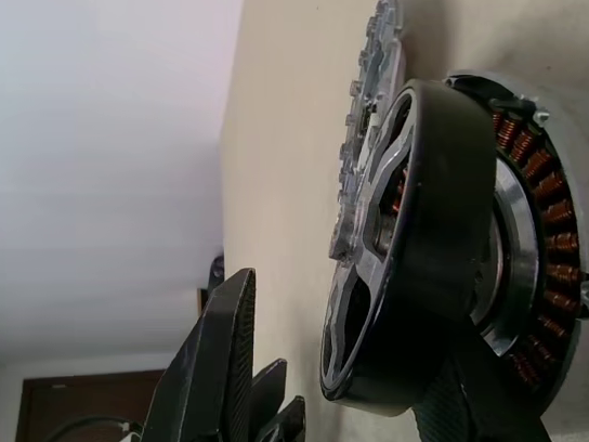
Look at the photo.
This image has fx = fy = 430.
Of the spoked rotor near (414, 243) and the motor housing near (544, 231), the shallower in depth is the spoked rotor.
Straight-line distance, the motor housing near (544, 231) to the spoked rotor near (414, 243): 0.038 meters.
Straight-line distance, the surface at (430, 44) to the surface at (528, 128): 0.099 meters.
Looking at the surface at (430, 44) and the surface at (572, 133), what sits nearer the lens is the surface at (572, 133).
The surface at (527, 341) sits 0.087 meters from the camera.
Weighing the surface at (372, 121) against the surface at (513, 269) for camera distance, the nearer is the surface at (513, 269).
